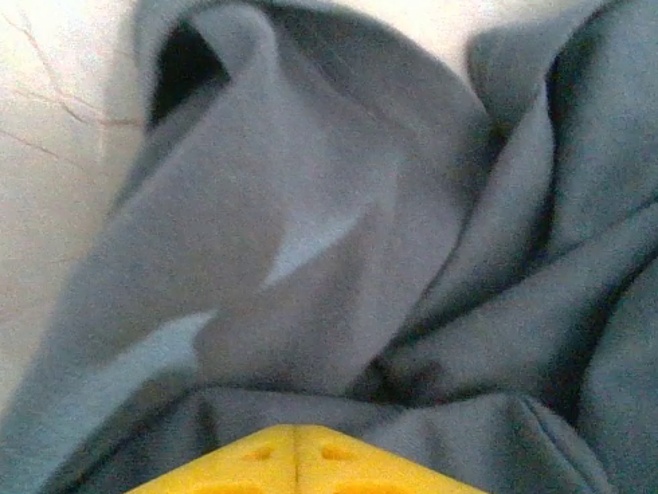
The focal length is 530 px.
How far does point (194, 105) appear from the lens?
0.083 m

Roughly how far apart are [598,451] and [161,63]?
0.107 meters

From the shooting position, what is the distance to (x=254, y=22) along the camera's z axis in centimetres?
8.1

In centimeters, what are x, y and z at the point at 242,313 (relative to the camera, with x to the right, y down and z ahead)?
(-1.5, 1.2, 9.3)

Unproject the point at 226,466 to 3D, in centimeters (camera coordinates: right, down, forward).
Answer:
(-1.5, 3.1, 7.3)

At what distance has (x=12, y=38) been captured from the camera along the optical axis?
9.2cm

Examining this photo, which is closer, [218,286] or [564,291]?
[218,286]

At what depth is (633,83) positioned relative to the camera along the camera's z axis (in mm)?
147

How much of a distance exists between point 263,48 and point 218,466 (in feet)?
0.200

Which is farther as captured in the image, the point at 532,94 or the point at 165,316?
the point at 532,94

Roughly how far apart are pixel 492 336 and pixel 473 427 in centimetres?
2.2

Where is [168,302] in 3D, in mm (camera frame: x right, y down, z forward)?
(-24, 8, 76)

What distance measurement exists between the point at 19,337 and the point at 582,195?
0.132 m

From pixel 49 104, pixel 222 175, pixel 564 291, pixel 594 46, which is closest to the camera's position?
pixel 222 175

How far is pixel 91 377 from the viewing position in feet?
0.247

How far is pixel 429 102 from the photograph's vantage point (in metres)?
0.129

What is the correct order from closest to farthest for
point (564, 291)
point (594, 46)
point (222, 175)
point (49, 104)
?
point (222, 175)
point (49, 104)
point (564, 291)
point (594, 46)

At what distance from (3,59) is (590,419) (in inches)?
5.20

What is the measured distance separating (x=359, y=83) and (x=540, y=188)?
0.054 metres

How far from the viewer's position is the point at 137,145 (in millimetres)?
106

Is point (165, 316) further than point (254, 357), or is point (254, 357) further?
point (254, 357)

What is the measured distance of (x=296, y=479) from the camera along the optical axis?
0.070 metres

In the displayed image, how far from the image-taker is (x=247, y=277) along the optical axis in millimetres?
83
